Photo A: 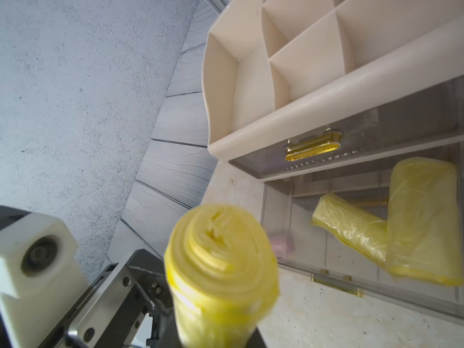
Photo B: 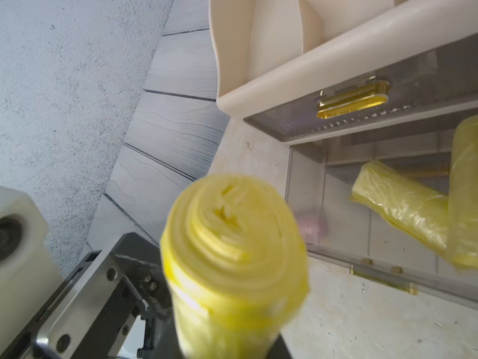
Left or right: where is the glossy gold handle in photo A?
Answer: Right
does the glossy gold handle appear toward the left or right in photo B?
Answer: Right
